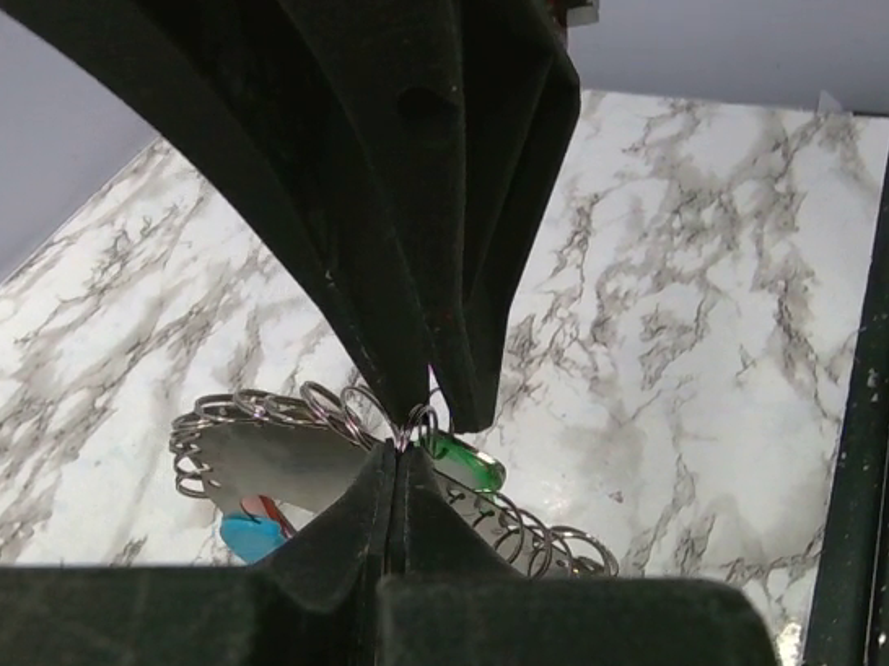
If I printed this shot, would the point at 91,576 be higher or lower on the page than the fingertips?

lower

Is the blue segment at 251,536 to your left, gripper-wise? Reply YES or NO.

YES

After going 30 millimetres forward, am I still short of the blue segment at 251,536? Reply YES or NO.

NO

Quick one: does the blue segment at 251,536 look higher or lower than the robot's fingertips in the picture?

lower

